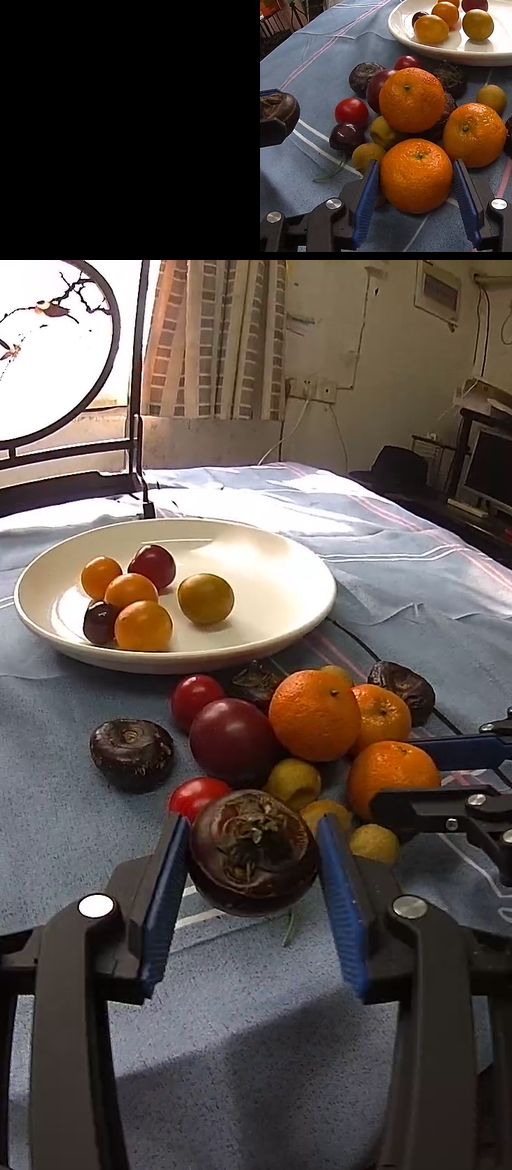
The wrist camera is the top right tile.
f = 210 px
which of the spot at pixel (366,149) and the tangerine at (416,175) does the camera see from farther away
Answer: The spot at pixel (366,149) sits farther back.
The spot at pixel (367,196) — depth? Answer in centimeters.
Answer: Somewhere near 9.5 centimeters.
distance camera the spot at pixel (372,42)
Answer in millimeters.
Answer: It's 277 millimeters away.
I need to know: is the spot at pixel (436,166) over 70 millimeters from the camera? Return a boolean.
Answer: true
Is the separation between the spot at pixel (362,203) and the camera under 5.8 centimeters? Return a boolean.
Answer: false
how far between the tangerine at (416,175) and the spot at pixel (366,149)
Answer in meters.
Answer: Around 0.051 meters, point to point.
